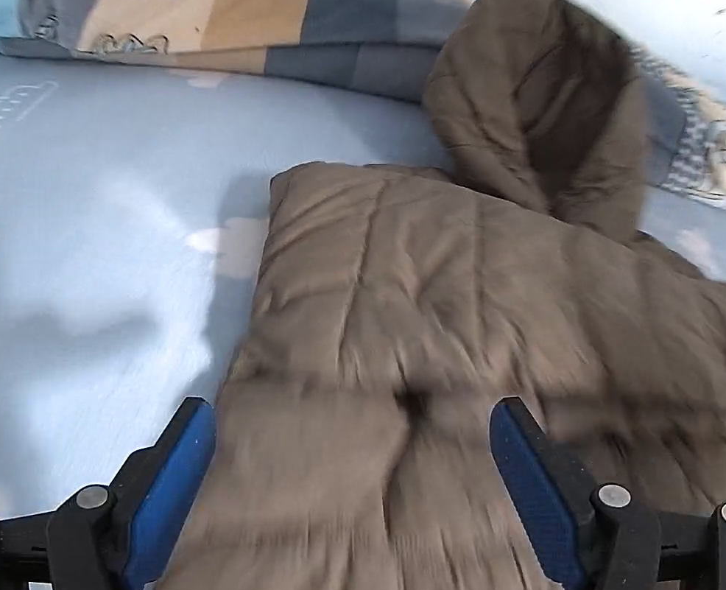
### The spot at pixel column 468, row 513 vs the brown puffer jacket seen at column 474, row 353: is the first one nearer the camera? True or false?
true

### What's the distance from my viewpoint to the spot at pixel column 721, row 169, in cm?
53.8 centimetres

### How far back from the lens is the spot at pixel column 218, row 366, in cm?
27.4 centimetres

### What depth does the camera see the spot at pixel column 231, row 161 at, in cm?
40.2 centimetres

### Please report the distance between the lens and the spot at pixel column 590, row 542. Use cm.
6.4 centimetres

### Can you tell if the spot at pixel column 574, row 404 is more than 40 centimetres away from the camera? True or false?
false

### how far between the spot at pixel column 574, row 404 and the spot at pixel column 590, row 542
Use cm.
22.0 centimetres

